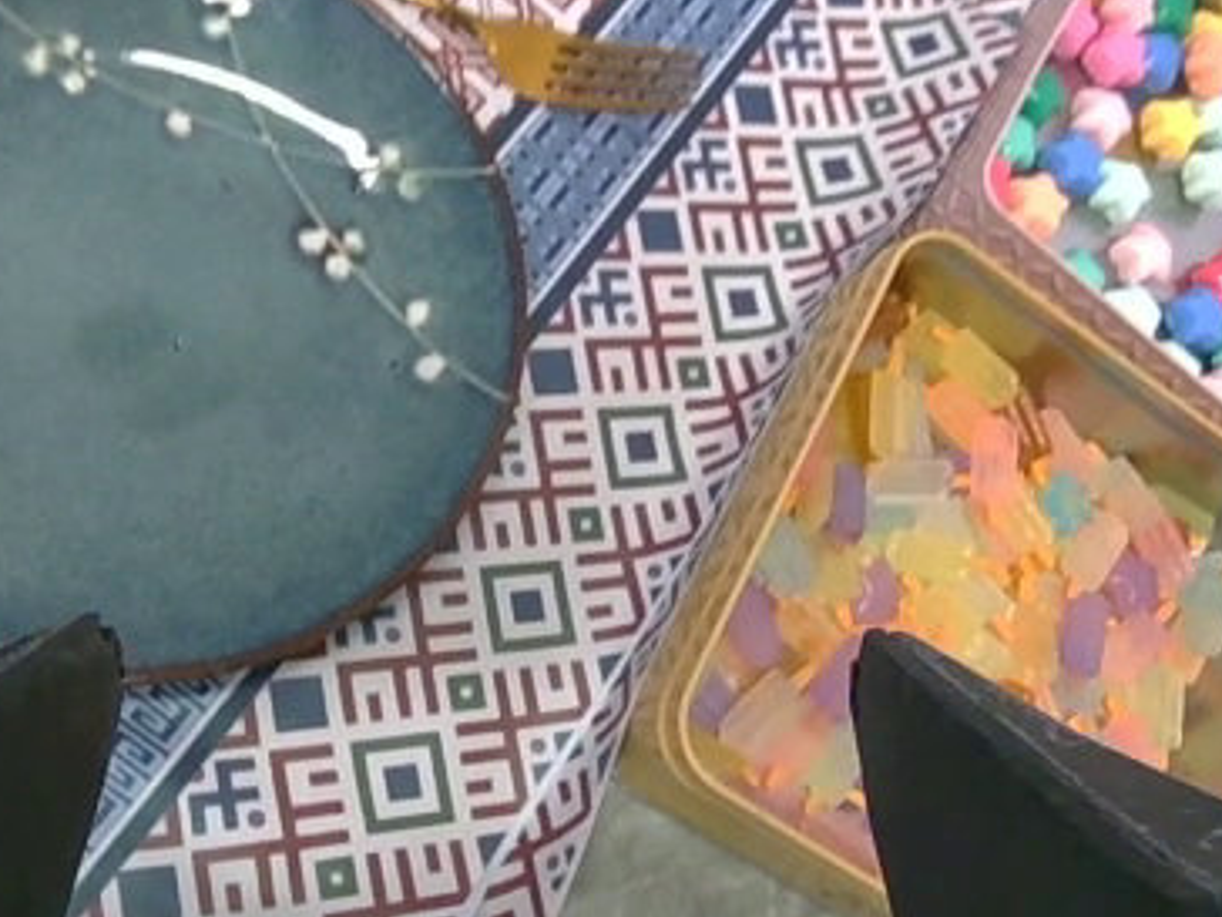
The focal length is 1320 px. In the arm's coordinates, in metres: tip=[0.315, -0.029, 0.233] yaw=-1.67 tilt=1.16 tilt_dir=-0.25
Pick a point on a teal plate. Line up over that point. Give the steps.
Teal plate: at (21, 357)
Where the gripper would land: (258, 755)
Gap right in the image: about -0.068 m
Gap up in the image: about 0.099 m
Image right, in the arm's axes = (cos(yaw), sin(yaw)) = (cos(-1.67), sin(-1.67)) = (-0.099, -0.995)
Image up, in the arm's axes = (-sin(yaw), cos(yaw)) = (0.995, -0.099)
Move = gap right * image right + gap up * image up = -0.068 * (-0.099, -0.995) + 0.099 * (0.995, -0.099) = (0.105, 0.058) m
New position = tip + move = (0.315, -0.029) + (0.105, 0.058) = (0.420, 0.029) m
Distance to move = sqrt(0.105^2 + 0.058^2) = 0.120 m
Lined up before moving (within 0.02 m)? 0.120 >= 0.02, so no
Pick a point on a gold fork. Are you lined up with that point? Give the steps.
Gold fork: at (552, 68)
Where the gripper would land: (258, 755)
Gap right in the image: about 0.076 m
Gap up in the image: about 0.215 m
Image right, in the arm's axes = (cos(yaw), sin(yaw)) = (cos(-1.67), sin(-1.67)) = (-0.099, -0.995)
Image up, in the arm's axes = (-sin(yaw), cos(yaw)) = (0.995, -0.099)
Move = gap right * image right + gap up * image up = 0.076 * (-0.099, -0.995) + 0.215 * (0.995, -0.099) = (0.206, -0.097) m
New position = tip + move = (0.315, -0.029) + (0.206, -0.097) = (0.521, -0.126) m
Distance to move = sqrt(0.206^2 + (-0.097)^2) = 0.228 m
Lined up (within 0.02 m)? 0.228 >= 0.02, so no
